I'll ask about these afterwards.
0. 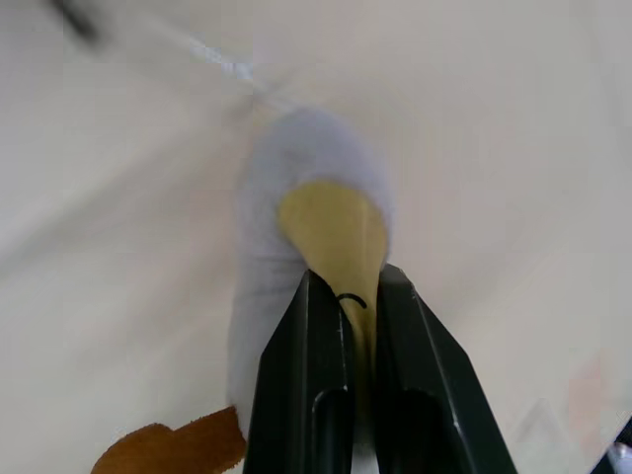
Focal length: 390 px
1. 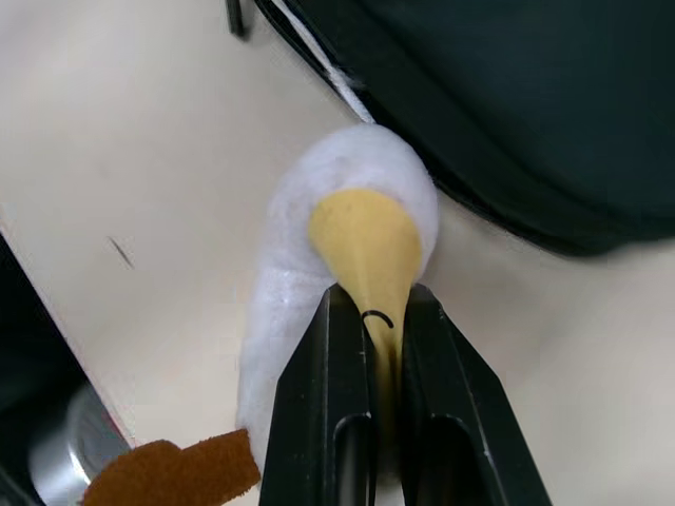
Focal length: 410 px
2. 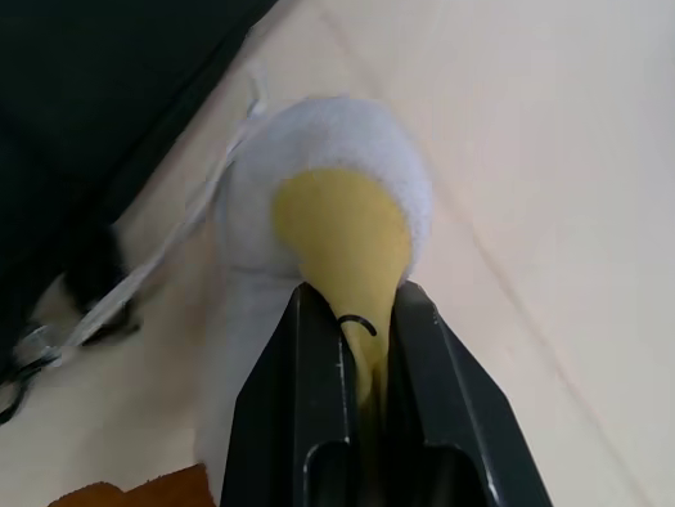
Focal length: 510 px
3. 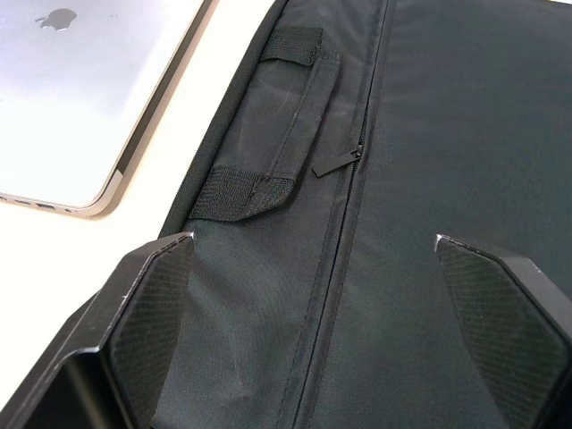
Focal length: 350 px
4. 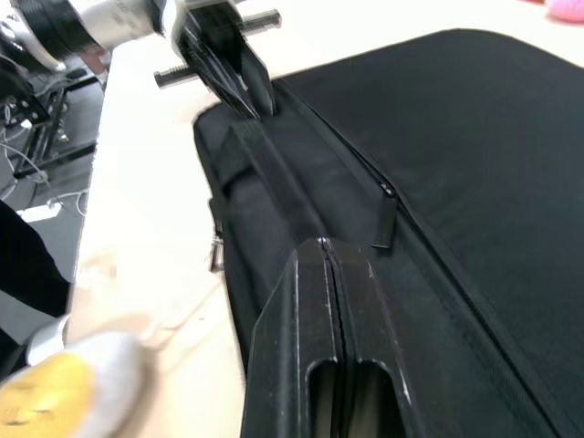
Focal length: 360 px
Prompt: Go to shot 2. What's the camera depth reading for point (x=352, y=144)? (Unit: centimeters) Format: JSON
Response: {"result_cm": 8.7}

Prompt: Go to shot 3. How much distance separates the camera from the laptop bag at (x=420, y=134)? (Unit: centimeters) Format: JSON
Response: {"result_cm": 23.6}

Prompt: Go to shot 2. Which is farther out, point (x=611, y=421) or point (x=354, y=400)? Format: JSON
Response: {"result": "point (x=611, y=421)"}

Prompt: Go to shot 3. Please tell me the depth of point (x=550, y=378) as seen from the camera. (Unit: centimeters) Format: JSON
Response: {"result_cm": 6.1}

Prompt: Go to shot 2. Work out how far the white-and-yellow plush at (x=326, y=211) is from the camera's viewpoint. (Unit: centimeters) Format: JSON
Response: {"result_cm": 8.0}

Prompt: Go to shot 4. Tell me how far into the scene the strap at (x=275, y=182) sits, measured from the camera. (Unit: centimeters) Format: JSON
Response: {"result_cm": 25.0}

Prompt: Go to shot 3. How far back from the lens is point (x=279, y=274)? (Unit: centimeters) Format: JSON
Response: {"result_cm": 18.4}

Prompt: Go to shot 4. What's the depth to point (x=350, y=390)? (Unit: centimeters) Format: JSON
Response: {"result_cm": 6.0}

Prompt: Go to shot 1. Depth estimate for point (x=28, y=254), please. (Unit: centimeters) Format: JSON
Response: {"result_cm": 17.1}

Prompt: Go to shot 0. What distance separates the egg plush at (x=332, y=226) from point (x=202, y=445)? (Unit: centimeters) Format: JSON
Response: {"result_cm": 5.0}

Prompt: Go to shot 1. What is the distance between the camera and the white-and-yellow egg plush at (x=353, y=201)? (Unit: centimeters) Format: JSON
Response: {"result_cm": 8.4}

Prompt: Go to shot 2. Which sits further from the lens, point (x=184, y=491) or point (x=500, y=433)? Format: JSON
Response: {"result": "point (x=184, y=491)"}

